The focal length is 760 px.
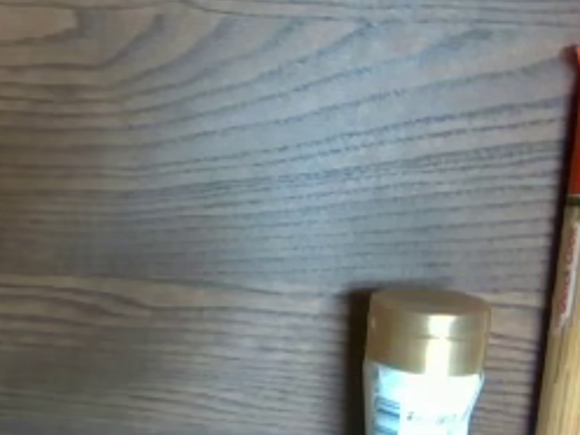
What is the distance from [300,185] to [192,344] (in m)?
0.091

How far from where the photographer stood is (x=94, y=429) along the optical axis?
1.164 ft

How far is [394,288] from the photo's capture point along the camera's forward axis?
368 millimetres

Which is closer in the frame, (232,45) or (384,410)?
(384,410)

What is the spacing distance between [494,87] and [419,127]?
0.126ft

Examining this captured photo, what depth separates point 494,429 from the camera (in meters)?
0.386

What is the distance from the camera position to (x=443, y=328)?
0.320 metres

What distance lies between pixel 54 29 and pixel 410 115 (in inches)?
6.71

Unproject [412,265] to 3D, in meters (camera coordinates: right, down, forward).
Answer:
(0.056, 0.023, 0.376)

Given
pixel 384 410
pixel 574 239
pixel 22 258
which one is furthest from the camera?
pixel 574 239

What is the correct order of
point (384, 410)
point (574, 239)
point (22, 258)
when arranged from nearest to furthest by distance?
point (384, 410), point (22, 258), point (574, 239)

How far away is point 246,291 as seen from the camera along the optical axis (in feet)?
1.194

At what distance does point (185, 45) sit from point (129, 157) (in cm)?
5.8

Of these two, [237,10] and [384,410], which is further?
[237,10]

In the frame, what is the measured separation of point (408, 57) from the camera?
1.220ft

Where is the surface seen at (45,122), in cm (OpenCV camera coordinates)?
(-11.4, -4.5, 34.5)

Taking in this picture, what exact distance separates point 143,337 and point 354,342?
100 mm

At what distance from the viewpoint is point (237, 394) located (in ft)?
1.199

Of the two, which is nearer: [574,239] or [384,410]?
[384,410]

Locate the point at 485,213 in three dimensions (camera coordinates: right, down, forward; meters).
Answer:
(0.088, -0.001, 0.381)

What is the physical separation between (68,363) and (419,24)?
0.229 m

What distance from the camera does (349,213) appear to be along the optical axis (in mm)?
370

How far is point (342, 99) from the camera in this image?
1.206 ft
